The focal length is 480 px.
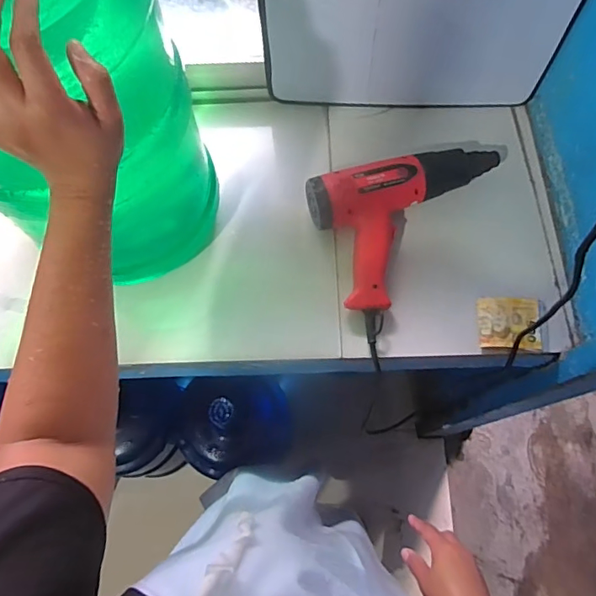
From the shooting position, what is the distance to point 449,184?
657 millimetres

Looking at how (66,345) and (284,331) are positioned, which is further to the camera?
(284,331)

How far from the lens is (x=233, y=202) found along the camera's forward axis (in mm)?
682

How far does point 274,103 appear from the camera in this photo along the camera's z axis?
2.409 feet

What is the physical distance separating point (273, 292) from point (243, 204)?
0.137m

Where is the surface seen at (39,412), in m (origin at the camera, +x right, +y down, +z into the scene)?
(-0.193, 0.085, 0.360)

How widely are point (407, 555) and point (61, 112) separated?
0.573 meters

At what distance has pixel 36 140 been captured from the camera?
324mm

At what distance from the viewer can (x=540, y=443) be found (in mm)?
1364

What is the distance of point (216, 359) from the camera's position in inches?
24.30

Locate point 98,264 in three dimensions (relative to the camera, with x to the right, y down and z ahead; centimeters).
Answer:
(-15.8, -2.6, 38.1)

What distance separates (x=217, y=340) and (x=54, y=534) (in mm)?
353

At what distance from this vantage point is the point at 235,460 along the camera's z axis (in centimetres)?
106.8

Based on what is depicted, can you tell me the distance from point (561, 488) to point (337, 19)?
132.9 cm

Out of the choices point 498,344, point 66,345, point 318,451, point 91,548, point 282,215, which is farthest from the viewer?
point 318,451

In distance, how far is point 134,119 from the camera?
0.417 metres

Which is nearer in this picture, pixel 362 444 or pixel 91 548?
pixel 91 548

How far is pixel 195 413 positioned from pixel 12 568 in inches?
31.08

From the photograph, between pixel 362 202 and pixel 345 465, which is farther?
pixel 345 465

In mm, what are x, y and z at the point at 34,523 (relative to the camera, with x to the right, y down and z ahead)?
(-151, 129, 275)

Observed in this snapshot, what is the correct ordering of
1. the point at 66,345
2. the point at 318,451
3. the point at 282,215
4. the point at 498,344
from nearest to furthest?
the point at 66,345
the point at 498,344
the point at 282,215
the point at 318,451

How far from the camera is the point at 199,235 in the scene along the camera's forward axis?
2.107ft

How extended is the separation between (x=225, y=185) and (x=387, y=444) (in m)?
0.900
